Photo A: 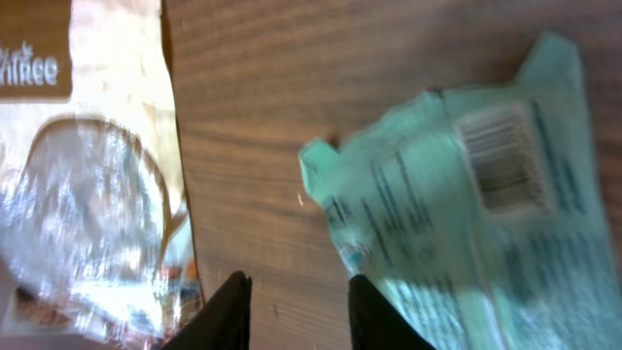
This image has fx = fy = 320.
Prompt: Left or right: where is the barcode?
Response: Right

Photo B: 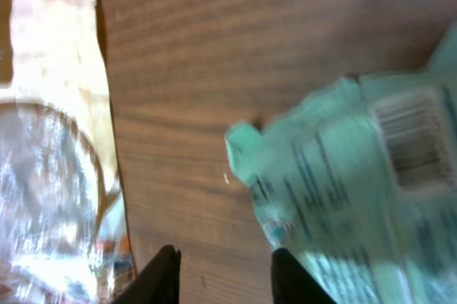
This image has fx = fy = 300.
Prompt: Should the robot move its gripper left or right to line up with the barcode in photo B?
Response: Right

